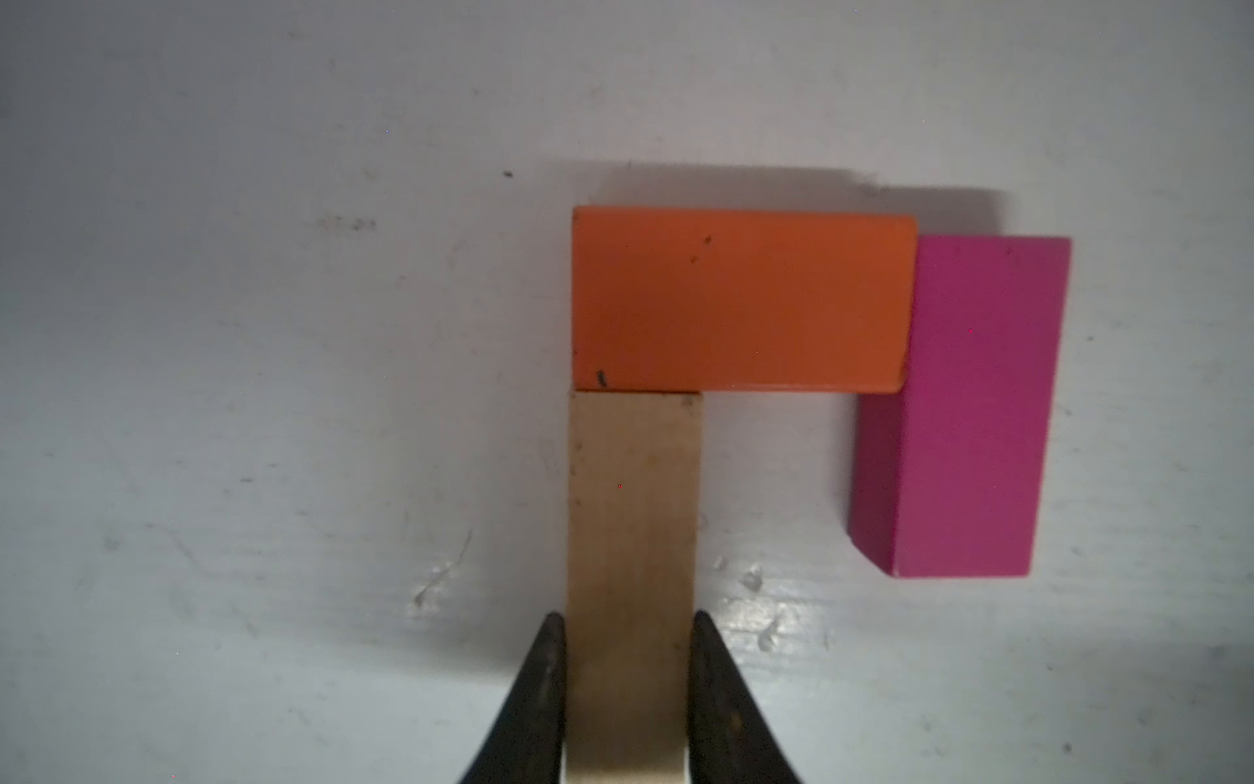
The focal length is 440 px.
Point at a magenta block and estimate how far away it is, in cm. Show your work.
Location: (964, 408)
Edges: (932, 577), (975, 236)
Apparent size = sqrt((975 - 932)**2 + (577 - 236)**2) = 344 px
Physical size ~ 5.9 cm
Distance = focal length * physical size / apparent size = 440 * 5.9 / 344 = 7.5 cm
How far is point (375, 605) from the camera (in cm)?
9.7
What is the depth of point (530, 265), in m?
0.09
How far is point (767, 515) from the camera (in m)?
0.10
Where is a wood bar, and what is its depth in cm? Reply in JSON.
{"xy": [632, 502], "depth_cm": 8.0}
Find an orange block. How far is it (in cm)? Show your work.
Location: (740, 298)
Edges: (572, 298), (912, 304)
Apparent size = sqrt((912 - 572)**2 + (304 - 298)**2) = 340 px
Physical size ~ 5.9 cm
Distance = focal length * physical size / apparent size = 440 * 5.9 / 340 = 7.6 cm
